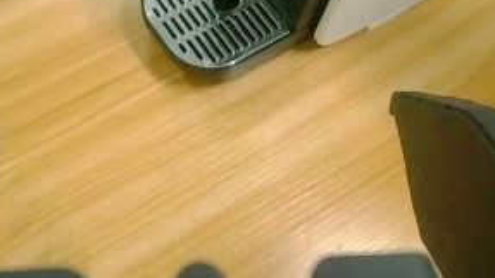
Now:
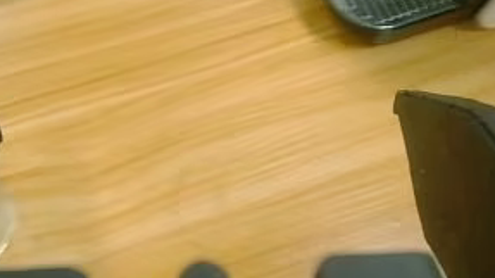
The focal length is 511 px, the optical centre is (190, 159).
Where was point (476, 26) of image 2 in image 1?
[315, 46]
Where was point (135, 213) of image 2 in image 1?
out of view
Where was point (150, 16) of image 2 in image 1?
out of view
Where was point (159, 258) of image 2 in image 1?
out of view
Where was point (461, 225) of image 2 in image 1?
on the gripper
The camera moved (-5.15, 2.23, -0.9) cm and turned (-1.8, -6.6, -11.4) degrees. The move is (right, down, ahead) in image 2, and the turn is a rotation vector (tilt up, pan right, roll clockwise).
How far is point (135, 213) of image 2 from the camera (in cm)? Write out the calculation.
Match in image 1: out of view, so can't triangulate
Depth ≈ 29.8 cm
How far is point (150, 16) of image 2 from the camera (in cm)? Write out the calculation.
Match in image 1: out of view, so can't triangulate
Depth ≈ 34.2 cm
